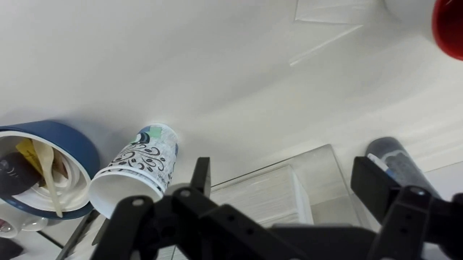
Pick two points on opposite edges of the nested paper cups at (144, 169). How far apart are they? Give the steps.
True size ≈ 13.5 cm
Edge pixels: (100, 213), (177, 137)
Apparent size = √((177 − 100)² + (213 − 137)²) = 108 px
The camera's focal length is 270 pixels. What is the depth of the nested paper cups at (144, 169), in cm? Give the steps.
Distance from the camera = focal length × true size ÷ apparent size = 270 × 13.5 ÷ 108 = 33.8 cm
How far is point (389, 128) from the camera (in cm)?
36.2
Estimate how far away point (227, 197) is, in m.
0.419
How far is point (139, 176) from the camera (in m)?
0.280
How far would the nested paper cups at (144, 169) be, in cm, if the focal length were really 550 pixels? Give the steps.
Distance from the camera = focal length × true size ÷ apparent size = 550 × 13.5 ÷ 108 = 68.8 cm
